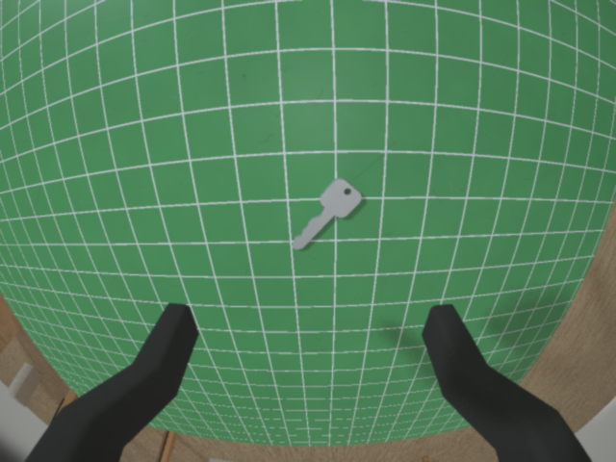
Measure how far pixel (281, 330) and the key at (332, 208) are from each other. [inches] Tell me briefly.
About 4.2 inches, straight-line.
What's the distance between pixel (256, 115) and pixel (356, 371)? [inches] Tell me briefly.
8.6 inches or so.
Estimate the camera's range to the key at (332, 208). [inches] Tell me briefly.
Looks like 6.4 inches.
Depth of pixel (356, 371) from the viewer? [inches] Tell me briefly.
Maybe 9.5 inches.
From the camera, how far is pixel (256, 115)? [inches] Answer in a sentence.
The depth is 5.6 inches.
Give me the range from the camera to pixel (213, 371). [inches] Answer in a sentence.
The depth is 9.7 inches.
